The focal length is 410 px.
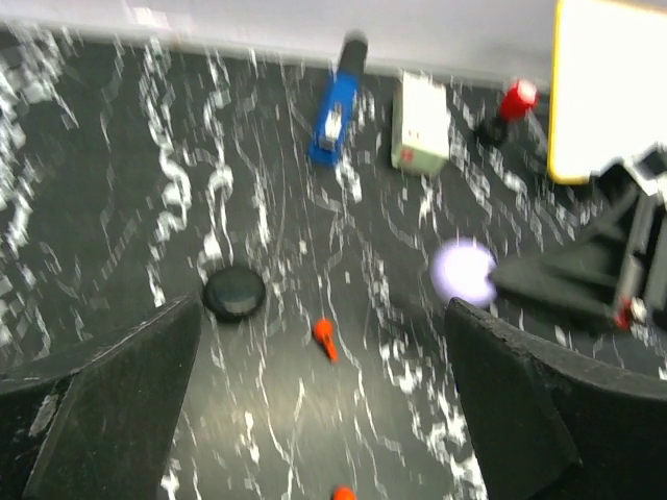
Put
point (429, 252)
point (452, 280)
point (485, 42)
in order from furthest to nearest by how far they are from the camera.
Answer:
point (485, 42) → point (429, 252) → point (452, 280)

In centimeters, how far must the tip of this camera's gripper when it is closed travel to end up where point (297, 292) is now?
20.5

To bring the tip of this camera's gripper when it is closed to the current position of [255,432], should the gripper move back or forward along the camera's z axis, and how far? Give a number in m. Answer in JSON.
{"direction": "forward", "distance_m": 0.143}

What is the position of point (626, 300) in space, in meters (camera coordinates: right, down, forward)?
(0.195, 0.031, 0.261)

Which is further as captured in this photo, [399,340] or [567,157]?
[567,157]

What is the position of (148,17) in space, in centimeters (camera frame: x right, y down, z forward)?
(-19.3, -25.6, 43.9)

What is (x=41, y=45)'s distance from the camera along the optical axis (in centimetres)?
40.0

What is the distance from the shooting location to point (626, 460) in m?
0.060

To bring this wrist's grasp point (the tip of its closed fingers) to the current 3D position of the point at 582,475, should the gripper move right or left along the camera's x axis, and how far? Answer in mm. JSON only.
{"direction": "right", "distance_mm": 46}

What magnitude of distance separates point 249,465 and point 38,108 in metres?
0.357

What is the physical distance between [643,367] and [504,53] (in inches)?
17.81

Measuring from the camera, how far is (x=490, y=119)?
501mm

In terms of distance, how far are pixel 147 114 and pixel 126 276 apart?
17.4cm

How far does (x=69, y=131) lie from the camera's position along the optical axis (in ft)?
1.194

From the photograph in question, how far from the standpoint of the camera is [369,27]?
0.512 metres

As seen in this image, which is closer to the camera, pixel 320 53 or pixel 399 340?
pixel 399 340

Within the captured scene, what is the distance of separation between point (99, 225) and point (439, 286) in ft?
0.901

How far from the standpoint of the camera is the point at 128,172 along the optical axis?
14.23 inches

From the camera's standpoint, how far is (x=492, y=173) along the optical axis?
496 millimetres

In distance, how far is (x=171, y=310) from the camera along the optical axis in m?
0.122

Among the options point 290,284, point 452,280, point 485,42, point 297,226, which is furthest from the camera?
point 485,42

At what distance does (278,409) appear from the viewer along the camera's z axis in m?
0.304

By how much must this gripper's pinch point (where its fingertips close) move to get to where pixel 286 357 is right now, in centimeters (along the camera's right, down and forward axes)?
(-3.0, 6.4, 17.4)

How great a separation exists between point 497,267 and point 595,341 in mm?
216

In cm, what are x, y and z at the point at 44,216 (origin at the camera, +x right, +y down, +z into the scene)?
(-22.5, -2.9, 32.2)
